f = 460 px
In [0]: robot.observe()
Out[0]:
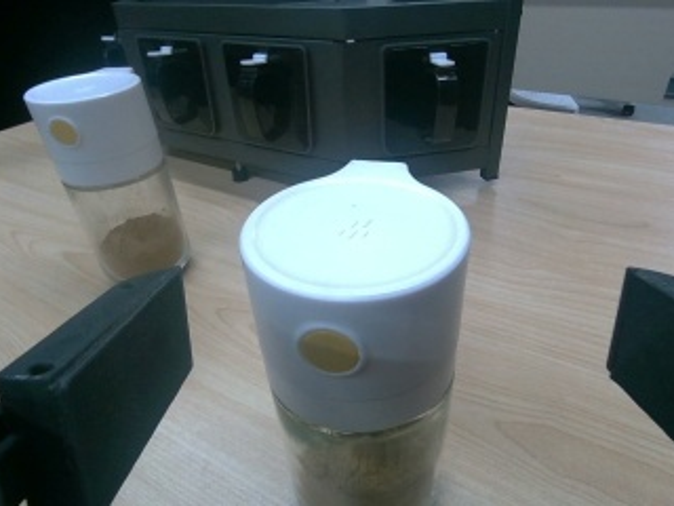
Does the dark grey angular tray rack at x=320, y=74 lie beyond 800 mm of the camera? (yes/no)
no

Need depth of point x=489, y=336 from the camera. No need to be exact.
Roughly 262 mm from the viewpoint.

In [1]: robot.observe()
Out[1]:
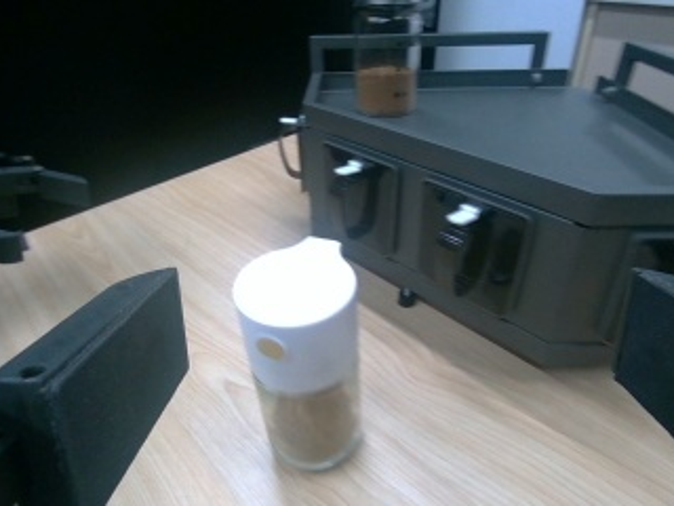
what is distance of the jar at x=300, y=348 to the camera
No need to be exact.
It's 222 mm away.

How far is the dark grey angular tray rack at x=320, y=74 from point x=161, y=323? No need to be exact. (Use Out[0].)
Just about 297 mm.

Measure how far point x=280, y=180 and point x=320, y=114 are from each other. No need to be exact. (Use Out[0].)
Roughly 103 mm in a straight line.

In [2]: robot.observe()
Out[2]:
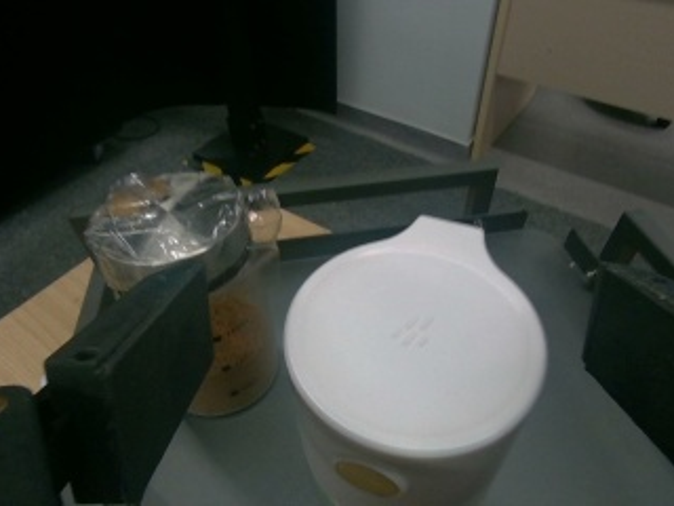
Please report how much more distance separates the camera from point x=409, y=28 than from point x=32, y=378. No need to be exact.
1067 mm, approximately.

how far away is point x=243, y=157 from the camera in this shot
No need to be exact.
About 1698 mm from the camera.

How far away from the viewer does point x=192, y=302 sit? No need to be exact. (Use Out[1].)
Looks like 425 mm.

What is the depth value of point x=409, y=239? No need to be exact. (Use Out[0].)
The depth is 113 mm.

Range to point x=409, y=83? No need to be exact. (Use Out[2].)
Its depth is about 1608 mm.

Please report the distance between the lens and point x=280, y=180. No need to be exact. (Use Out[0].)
About 446 mm.

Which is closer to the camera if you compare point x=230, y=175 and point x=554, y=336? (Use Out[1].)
Point x=554, y=336 is nearer.

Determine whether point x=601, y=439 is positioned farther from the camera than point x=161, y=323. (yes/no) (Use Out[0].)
yes

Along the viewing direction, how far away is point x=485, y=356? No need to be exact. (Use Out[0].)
Approximately 250 mm.

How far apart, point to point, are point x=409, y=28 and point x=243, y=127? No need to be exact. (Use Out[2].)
Roughly 657 mm in a straight line.

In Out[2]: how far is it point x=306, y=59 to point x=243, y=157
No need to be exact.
It comes to 415 mm.

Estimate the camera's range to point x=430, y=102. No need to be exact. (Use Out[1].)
About 480 mm from the camera.

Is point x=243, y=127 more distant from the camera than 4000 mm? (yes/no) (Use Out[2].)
no

